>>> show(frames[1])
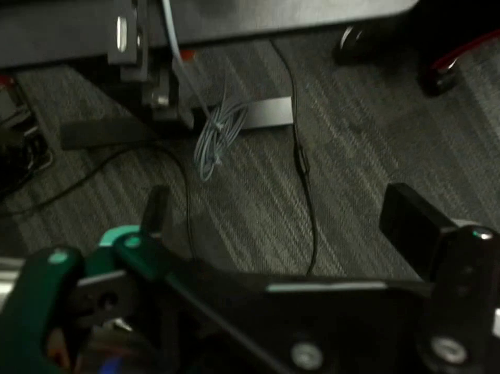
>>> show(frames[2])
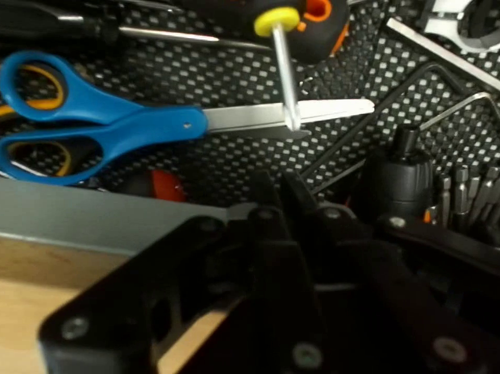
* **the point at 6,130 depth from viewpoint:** 0.233 m
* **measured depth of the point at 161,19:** 0.200 m
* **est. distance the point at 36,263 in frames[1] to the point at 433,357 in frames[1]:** 0.091 m
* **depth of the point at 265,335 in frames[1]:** 0.071 m
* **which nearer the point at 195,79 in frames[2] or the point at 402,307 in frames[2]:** the point at 402,307 in frames[2]
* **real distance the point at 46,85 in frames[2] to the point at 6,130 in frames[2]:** 0.046 m
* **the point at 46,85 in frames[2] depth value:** 0.216 m
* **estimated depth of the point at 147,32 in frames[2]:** 0.201 m
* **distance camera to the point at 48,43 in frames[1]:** 0.291 m
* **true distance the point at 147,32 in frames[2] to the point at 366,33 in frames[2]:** 0.116 m
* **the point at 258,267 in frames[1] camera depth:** 0.993 m
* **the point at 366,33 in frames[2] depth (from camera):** 0.209 m
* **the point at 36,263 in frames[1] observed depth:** 0.096 m
